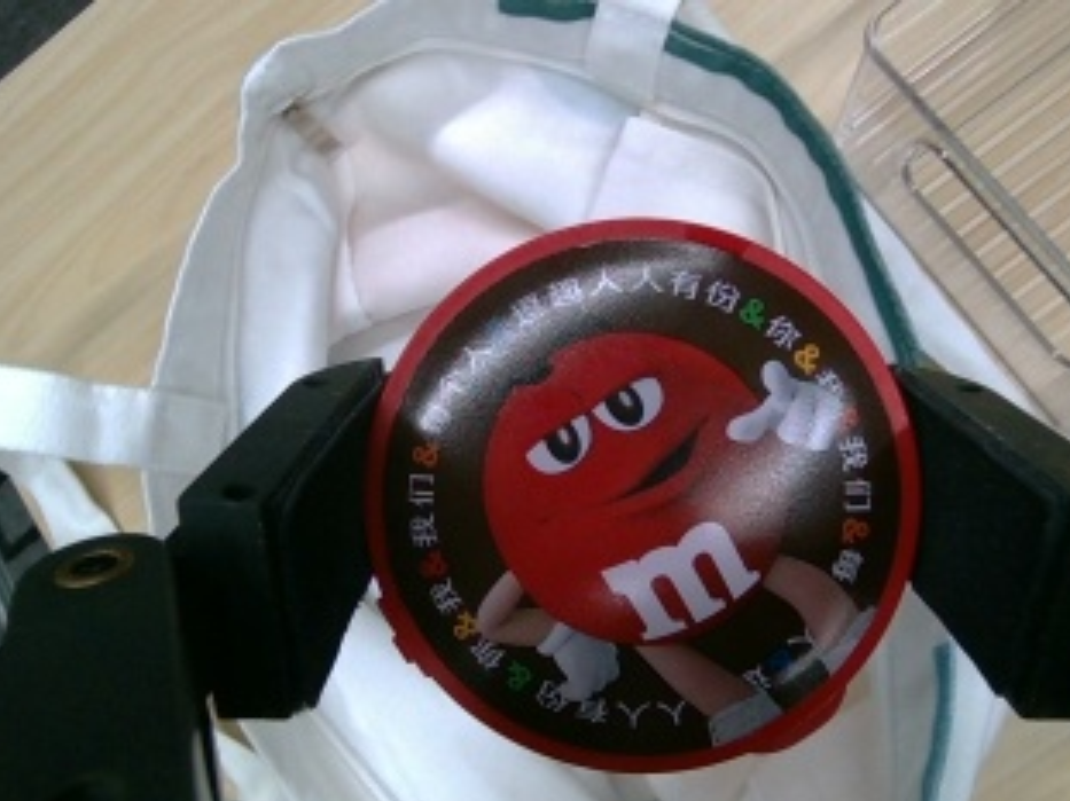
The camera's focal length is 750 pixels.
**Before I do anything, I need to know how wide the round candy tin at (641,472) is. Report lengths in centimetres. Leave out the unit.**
6.6

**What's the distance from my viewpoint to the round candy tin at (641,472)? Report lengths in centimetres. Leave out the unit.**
8.9

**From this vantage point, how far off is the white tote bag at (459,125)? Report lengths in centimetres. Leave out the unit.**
26.6

